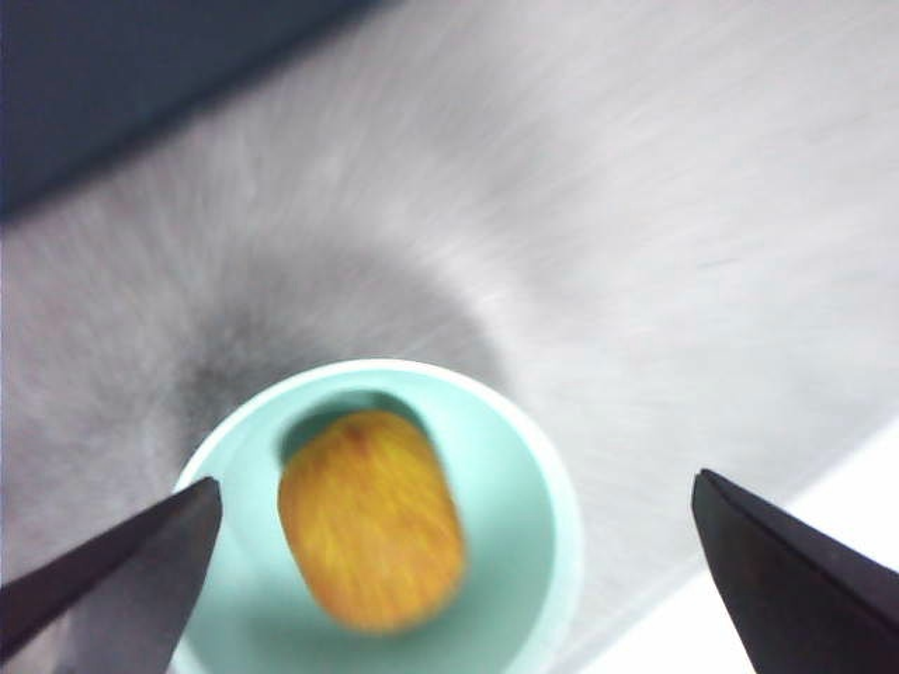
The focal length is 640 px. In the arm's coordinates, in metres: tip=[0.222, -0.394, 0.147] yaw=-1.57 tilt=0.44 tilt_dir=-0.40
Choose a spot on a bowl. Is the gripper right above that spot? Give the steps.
Bowl: pixel (555, 492)
Going straight down, the gripper lands at: (412, 436)
Error right in the image: about 0.047 m
Error up in the image: about -0.018 m
Image right, in the arm's axes = (cos(yaw), sin(yaw)) = (cos(-1.57), sin(-1.57)) = (0.001, -1.000)
Image up, in the arm's axes = (-sin(yaw), cos(yaw)) = (1.000, 0.001)
Move = error right * image right + error up * image up = 0.047 * (0.001, -1.000) + (-0.018) * (1.000, 0.001) = (-0.018, -0.047) m
Goal = tip + move = (0.222, -0.394) + (-0.018, -0.047) = (0.204, -0.441) m
Distance to move = sqrt((-0.018)^2 + (-0.047)^2) = 0.050 m
Lined up (within 0.02 m)? 0.050 >= 0.02, so no
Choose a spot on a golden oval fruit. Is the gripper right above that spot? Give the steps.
Golden oval fruit: pixel (372, 521)
Going straight down, the gripper lands at: (412, 436)
Error right in the image: about -0.014 m
Error up in the image: about -0.025 m
Image right, in the arm's axes = (cos(yaw), sin(yaw)) = (cos(-1.57), sin(-1.57)) = (0.001, -1.000)
Image up, in the arm's axes = (-sin(yaw), cos(yaw)) = (1.000, 0.001)
Move = error right * image right + error up * image up = -0.014 * (0.001, -1.000) + (-0.025) * (1.000, 0.001) = (-0.025, 0.014) m
Goal = tip + move = (0.222, -0.394) + (-0.025, 0.014) = (0.197, -0.380) m
Distance to move = sqrt((-0.025)^2 + 0.014^2) = 0.029 m
Lined up (within 0.02 m)? 0.029 >= 0.02, so no
